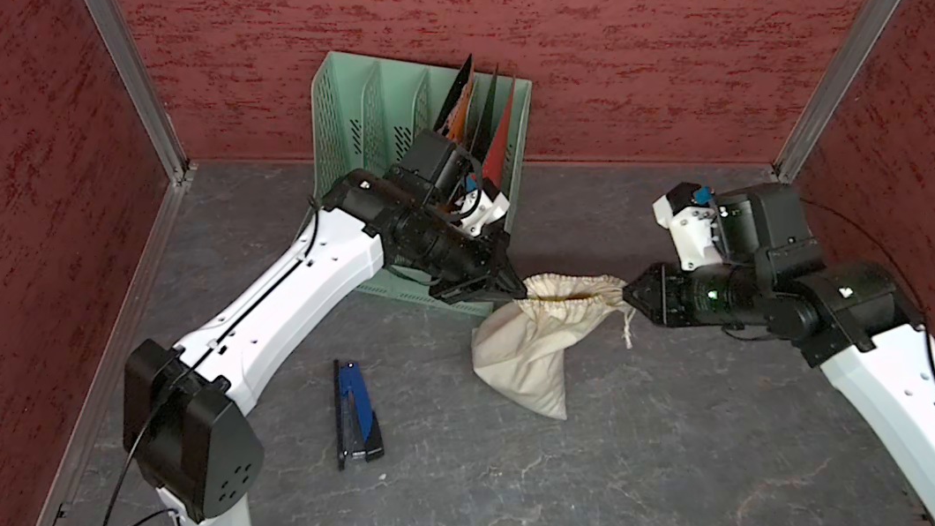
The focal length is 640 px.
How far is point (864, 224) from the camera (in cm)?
104.8
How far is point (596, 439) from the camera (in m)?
0.902
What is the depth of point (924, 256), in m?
0.914
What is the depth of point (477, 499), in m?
0.846
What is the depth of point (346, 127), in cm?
113.0
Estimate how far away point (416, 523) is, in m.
0.826
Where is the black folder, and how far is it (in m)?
(439, 127), 0.849 m
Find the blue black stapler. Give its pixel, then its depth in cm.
(357, 429), 88.3 cm
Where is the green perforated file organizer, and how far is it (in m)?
(350, 120), 1.107 m
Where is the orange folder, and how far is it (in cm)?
(457, 123), 85.0 cm
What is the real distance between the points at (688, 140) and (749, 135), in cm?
11.9
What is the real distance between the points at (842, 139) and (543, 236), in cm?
54.0
